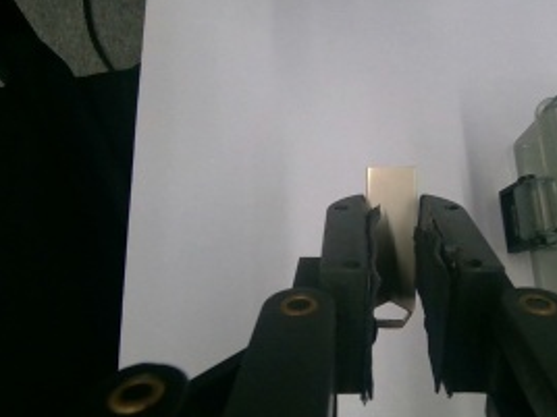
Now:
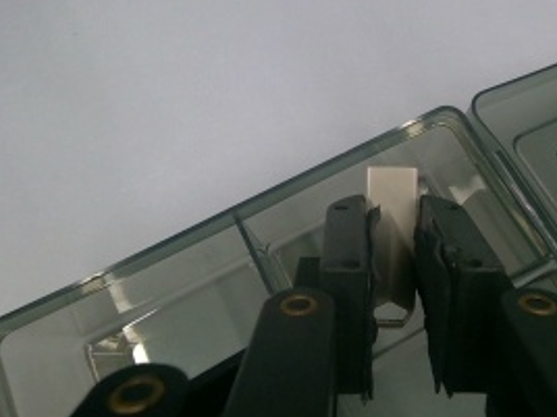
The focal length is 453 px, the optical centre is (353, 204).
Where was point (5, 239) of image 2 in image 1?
[473, 56]
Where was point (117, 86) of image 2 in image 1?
out of view
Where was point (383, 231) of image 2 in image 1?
moved
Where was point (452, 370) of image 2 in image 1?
on the gripper
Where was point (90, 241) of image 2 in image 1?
[529, 80]
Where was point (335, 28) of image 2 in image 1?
out of view
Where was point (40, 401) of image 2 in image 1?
[526, 159]
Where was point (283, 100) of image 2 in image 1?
out of view
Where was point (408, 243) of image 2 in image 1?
moved
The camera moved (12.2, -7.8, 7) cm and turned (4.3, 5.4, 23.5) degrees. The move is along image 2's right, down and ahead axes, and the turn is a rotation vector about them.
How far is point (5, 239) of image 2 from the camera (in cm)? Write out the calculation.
In image 1: (473, 56)
Lens distortion: small
With the camera's turn undone = (473, 56) rotated by (-4.3, -5.4, -23.5) degrees = (368, 68)
Shift in x = 368 - 5 = 363 px
Pixels from centre = 368 - 353 = 15 px
Depth = (focal length * move right - pixels from centre * move ahead) / shift = (453 * 12.2 - 15 * 7) / 363 = (5526.6 - 105) / 363 = 5421.6 / 363 = 14.9 cm
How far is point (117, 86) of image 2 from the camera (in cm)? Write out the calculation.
In image 1: out of view, so can't triangulate
Depth ≈ 16.8 cm
